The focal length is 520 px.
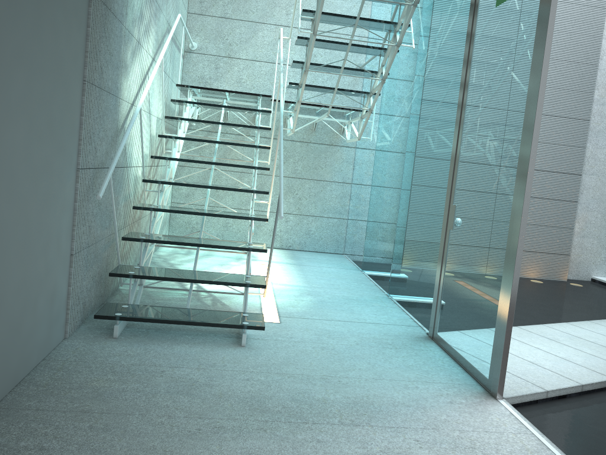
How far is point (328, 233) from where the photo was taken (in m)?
5.92

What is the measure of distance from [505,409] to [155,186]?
3384mm

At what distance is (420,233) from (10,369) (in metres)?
2.48

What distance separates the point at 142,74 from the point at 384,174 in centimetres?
213

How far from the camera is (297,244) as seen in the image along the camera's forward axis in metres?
5.89

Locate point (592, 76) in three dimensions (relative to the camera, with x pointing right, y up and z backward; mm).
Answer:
(3261, 1494, -5916)

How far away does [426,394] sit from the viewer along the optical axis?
90.0 inches

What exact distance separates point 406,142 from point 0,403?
3.09 m

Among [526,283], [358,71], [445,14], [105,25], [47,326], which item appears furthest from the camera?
[526,283]

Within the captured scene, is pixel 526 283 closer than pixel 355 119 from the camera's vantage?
No

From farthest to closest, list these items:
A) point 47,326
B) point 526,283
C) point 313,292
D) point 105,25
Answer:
point 526,283 → point 313,292 → point 105,25 → point 47,326

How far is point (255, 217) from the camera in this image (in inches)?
131

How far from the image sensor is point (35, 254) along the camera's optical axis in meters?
2.03

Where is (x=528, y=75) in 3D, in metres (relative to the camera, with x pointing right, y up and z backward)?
(1.00, 0.59, -2.32)

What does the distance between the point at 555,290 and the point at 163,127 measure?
4.24m

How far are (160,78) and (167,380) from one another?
9.43 feet

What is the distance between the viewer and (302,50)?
5710 mm

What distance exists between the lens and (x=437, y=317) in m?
3.06

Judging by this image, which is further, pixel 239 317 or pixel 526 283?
pixel 526 283

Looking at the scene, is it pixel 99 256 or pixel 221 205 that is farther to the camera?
pixel 221 205

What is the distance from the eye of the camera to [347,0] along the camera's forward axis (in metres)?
5.72

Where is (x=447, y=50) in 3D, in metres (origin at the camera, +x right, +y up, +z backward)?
(0.92, 1.01, -3.34)

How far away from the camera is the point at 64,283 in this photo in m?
2.42
